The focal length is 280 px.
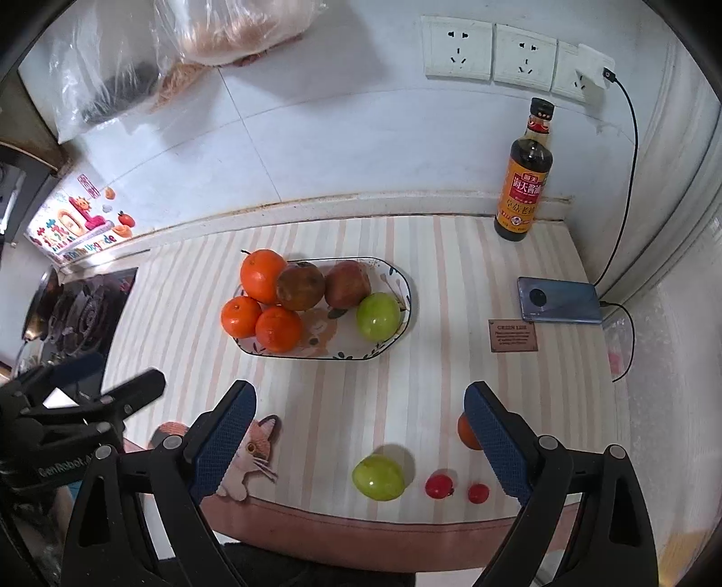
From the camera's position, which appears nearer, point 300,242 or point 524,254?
point 524,254

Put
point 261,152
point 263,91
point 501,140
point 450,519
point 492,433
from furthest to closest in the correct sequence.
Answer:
point 261,152
point 501,140
point 263,91
point 450,519
point 492,433

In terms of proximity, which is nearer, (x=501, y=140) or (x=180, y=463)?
(x=180, y=463)

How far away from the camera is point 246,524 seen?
28.1cm

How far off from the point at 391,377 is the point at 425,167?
0.326 m

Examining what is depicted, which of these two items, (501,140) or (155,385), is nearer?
(155,385)

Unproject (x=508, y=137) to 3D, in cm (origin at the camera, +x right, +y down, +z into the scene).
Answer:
(22.2, -25.4, 31.8)

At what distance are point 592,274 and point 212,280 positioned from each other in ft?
2.372

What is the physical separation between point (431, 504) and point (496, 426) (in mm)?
280

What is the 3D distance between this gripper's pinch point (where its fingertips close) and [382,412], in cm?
23.2

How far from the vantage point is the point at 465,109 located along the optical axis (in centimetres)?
29.5

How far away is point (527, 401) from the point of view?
1.012 feet

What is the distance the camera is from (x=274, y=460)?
0.326m

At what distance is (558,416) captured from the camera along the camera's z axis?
288 millimetres

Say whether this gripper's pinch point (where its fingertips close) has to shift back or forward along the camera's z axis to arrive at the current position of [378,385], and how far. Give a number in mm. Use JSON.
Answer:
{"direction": "forward", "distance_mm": 227}

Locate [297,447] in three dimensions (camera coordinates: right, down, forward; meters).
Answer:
(-0.083, 0.186, 0.331)

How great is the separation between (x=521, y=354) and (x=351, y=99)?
421 millimetres

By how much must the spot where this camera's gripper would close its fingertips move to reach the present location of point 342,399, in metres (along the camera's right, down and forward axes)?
(-0.024, 0.086, 0.224)

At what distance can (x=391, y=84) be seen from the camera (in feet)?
0.904

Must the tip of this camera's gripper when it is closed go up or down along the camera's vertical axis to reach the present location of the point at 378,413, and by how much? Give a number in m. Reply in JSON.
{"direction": "down", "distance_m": 0.100}

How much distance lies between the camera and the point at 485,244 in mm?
429

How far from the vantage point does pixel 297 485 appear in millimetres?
306

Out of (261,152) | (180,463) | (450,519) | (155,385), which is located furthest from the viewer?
(261,152)

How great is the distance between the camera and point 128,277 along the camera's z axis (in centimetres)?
56.1

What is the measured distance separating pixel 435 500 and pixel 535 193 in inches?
17.19

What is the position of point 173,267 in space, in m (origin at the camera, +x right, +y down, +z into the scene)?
(-0.426, -0.089, 0.534)

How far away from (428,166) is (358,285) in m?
0.228
